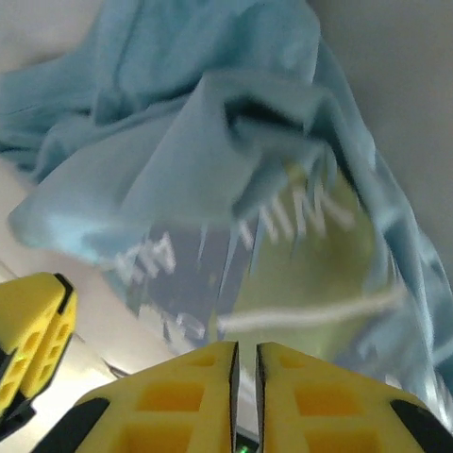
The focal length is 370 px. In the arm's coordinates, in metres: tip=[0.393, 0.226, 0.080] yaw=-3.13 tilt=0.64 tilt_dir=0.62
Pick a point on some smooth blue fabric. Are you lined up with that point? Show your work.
Smooth blue fabric: at (122, 125)
Spot straight below the gripper: (288, 295)
Offset right in the picture: about -0.074 m
Offset up in the picture: about 0.023 m
Picture right, in the arm's axes = (cos(yaw), sin(yaw)) = (cos(-3.13), sin(-3.13)) = (-1.000, -0.012)
Picture up, in the arm's axes = (-sin(yaw), cos(yaw)) = (0.012, -1.000)
Move = offset right * picture right + offset up * picture up = -0.074 * (-1.000, -0.012) + 0.023 * (0.012, -1.000) = (0.074, -0.022) m
New position = tip + move = (0.393, 0.226) + (0.074, -0.022) = (0.467, 0.204) m
Length of the move = sqrt(0.074^2 + (-0.022)^2) = 0.077 m
Lined up (within 0.02 m)? 0.077 >= 0.02, so no
